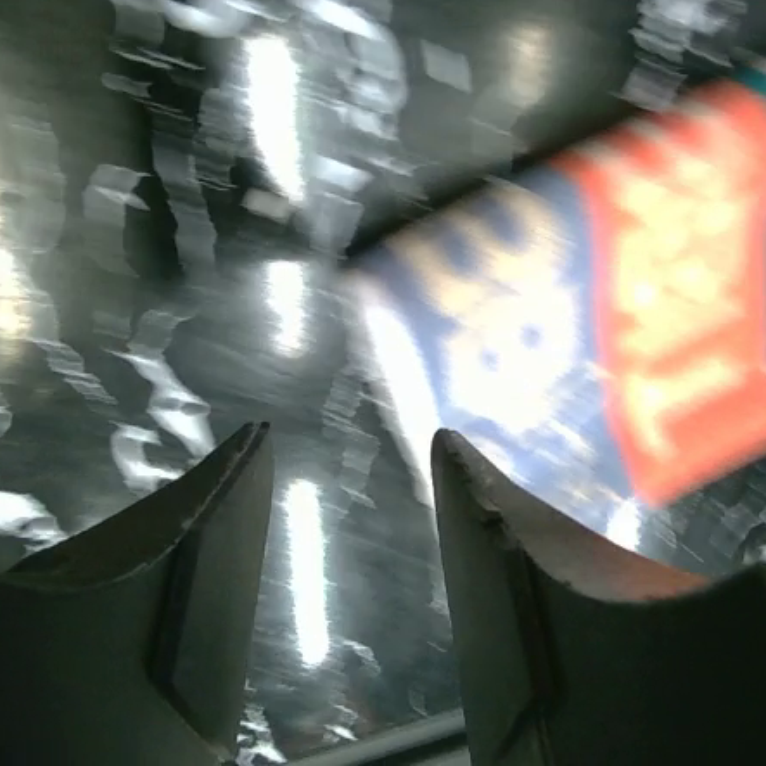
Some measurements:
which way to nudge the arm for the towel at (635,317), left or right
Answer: The answer is right.
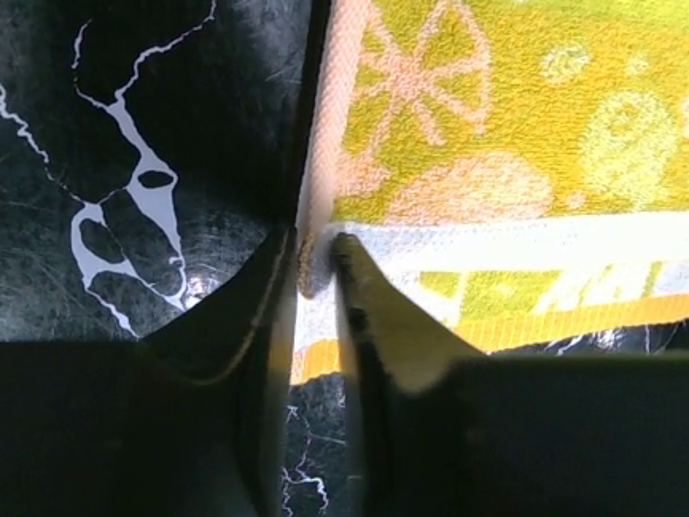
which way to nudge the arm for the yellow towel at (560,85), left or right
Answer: The answer is right.
